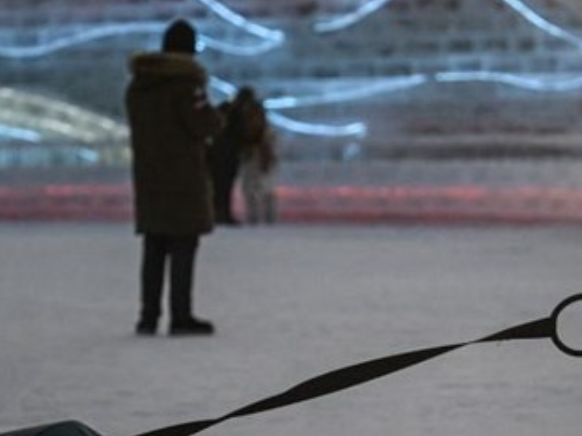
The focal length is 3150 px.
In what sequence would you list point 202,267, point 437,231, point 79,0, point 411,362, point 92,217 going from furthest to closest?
point 79,0, point 92,217, point 437,231, point 202,267, point 411,362

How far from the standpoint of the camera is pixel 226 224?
31.6m

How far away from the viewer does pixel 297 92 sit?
41023 millimetres

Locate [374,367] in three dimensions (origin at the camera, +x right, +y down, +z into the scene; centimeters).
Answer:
(17, 32, 662)

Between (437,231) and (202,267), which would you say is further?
(437,231)

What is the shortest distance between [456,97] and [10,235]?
1084 cm

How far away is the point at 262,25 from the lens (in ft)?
135

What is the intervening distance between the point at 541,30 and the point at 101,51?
6.82 metres

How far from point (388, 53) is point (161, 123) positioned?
81.9 feet

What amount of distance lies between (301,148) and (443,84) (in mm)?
1964

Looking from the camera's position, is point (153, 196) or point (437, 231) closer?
point (153, 196)

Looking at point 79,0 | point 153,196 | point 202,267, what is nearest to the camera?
point 153,196

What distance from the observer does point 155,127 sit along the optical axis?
50.6 ft

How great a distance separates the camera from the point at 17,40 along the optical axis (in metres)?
43.6

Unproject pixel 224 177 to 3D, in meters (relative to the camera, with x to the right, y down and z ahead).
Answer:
(-0.66, -0.40, 31.32)

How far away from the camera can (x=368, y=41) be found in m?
40.5

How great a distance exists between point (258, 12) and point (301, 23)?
624mm

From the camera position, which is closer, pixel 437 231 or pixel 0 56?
pixel 437 231

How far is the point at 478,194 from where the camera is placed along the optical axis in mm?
33857

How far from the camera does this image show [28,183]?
40.0 meters

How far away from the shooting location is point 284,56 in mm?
41097

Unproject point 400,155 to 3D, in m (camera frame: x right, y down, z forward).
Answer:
(1.35, -0.77, 39.06)

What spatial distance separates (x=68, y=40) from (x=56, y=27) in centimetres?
32
